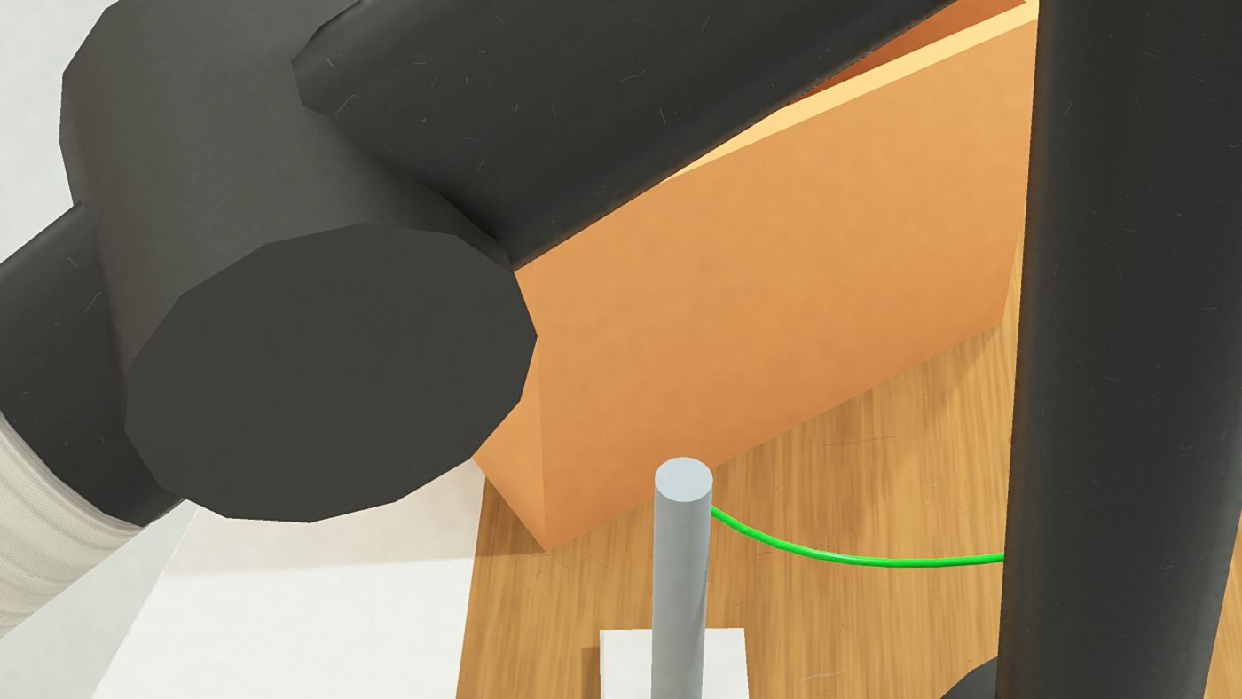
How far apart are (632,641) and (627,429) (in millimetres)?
105

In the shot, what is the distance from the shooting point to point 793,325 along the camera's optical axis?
41.64 inches

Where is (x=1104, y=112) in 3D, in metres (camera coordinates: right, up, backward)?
(0.117, 0.057, -0.505)

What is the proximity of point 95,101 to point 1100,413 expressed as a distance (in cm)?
28.5

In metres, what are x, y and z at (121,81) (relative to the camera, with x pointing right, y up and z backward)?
(-0.116, 0.062, -0.485)

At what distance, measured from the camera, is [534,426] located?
99.8cm

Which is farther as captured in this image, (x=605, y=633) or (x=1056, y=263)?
(x=605, y=633)

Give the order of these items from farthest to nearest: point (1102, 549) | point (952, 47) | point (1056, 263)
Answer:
point (952, 47), point (1102, 549), point (1056, 263)

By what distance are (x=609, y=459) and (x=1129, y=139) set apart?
1.833 feet

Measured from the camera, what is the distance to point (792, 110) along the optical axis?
960 millimetres

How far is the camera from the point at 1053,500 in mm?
627

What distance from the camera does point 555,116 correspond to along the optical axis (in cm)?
45.0

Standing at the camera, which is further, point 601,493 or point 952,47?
point 601,493

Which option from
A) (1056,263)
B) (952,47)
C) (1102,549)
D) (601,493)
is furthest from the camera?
(601,493)

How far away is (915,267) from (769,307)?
97mm

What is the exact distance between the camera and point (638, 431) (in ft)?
3.410

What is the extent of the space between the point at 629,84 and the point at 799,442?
68.0cm

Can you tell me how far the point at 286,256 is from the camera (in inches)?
17.24

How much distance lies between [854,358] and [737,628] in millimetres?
176

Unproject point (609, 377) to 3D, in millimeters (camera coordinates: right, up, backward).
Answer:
(-5, -13, -997)

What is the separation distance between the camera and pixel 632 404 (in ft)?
3.351

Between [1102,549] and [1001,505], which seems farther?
[1001,505]

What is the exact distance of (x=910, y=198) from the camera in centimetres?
104.4
